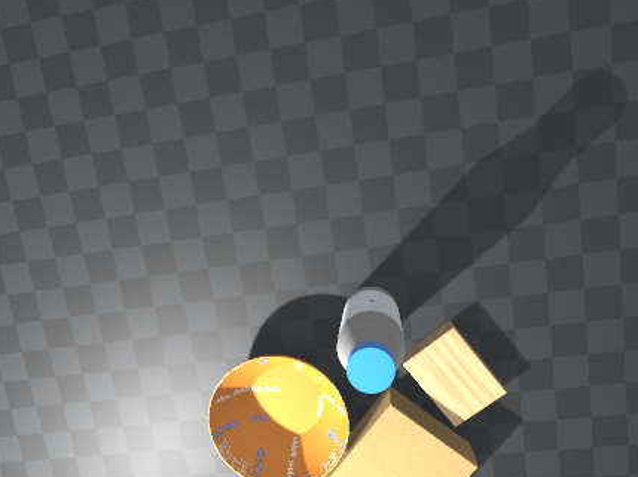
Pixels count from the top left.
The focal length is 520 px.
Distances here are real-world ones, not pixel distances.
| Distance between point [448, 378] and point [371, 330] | 131 millimeters |
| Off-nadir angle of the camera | 9° |
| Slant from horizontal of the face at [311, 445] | 53° |
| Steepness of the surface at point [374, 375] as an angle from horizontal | 0° |
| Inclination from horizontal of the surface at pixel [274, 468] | 63° |
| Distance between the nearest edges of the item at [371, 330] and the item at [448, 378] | 23 millimeters |
